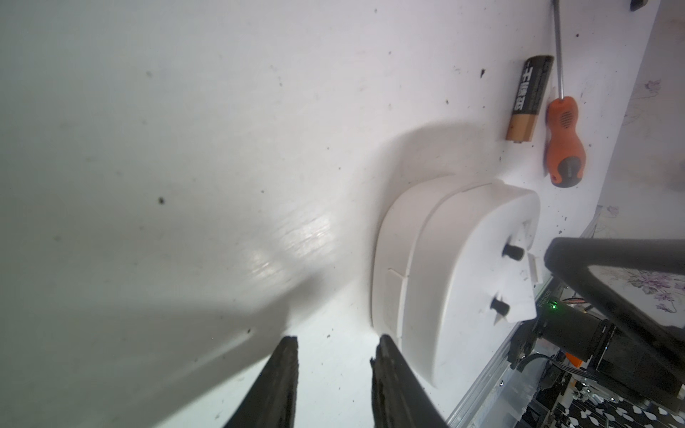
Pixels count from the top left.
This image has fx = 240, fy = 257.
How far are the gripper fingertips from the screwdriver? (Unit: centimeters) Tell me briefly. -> Approximately 24.7 cm.
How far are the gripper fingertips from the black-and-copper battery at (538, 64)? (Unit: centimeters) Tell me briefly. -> Approximately 19.0 cm.
